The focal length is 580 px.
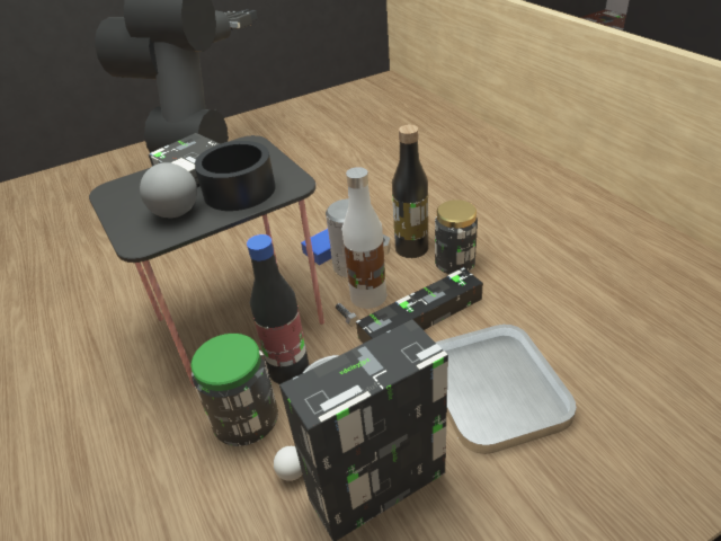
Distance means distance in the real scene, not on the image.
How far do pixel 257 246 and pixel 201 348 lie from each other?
0.483ft

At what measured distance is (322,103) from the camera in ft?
5.135

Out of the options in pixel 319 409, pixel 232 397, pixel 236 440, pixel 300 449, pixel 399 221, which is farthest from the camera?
pixel 399 221

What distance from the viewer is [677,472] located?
0.677 meters

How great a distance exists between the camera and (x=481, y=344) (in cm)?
85.0

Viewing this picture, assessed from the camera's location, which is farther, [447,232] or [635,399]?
[447,232]

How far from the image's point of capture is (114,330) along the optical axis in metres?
0.939

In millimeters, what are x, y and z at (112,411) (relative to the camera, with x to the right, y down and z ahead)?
(-346, 197, 812)

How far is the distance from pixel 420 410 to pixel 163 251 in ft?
1.128

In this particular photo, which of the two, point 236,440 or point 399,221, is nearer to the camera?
point 236,440

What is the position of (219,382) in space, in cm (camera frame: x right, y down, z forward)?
(-16.4, 13.0, 67.4)

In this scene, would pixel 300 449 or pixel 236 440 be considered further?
pixel 236 440

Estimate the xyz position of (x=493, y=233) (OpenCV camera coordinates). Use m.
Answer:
(0.243, -0.067, 1.058)

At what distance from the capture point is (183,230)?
27.61 inches

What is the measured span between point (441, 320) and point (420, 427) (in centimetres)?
30.3

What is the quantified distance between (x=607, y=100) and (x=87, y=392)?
3.274 ft

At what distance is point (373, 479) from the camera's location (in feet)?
2.025

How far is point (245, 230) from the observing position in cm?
113.0

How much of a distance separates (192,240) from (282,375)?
0.778 ft

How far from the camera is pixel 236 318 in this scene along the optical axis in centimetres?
93.9

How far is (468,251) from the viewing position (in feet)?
3.099

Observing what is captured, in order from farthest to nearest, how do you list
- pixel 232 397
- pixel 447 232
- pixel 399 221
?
pixel 399 221, pixel 447 232, pixel 232 397

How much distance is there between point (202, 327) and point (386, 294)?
301 millimetres
